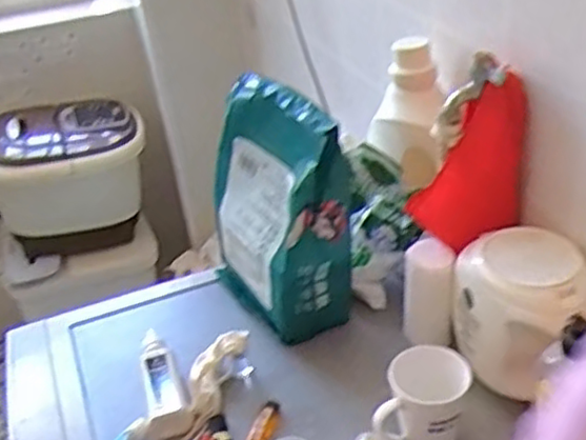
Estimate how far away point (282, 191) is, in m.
0.873
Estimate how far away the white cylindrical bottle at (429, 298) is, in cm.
90.4
